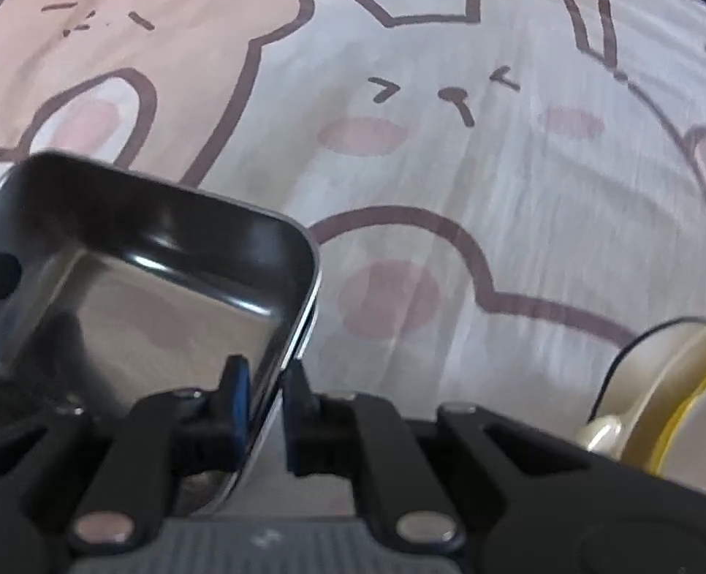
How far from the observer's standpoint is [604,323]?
0.26 meters

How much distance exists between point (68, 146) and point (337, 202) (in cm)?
17.2

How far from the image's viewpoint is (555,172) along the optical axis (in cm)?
30.4

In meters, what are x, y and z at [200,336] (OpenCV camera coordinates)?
(-0.055, 0.019, 0.194)

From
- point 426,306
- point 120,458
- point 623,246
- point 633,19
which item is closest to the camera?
point 120,458

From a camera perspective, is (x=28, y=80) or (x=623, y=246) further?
(x=28, y=80)

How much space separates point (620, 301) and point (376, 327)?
0.438 ft

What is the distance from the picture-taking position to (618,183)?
30.3 cm

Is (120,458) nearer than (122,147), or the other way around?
(120,458)

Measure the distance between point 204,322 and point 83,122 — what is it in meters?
0.20

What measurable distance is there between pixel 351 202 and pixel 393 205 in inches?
0.89

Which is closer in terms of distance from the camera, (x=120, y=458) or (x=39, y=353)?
(x=120, y=458)

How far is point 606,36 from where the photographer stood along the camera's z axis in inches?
14.92

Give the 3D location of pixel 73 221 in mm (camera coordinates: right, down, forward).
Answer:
(-109, -25, 193)

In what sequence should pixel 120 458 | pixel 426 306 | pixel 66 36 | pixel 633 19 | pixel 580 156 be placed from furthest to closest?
pixel 633 19, pixel 66 36, pixel 580 156, pixel 426 306, pixel 120 458

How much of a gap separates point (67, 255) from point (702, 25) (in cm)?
56.6

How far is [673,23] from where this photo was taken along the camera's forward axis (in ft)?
1.32

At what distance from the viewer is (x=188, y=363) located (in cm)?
19.1

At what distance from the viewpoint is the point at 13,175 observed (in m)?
0.17

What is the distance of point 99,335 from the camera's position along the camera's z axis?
191 millimetres

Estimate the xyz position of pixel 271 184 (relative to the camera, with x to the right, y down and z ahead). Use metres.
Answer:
(-0.043, -0.055, 0.288)

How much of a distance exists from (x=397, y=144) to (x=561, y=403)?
0.552 feet

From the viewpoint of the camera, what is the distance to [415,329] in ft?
0.83
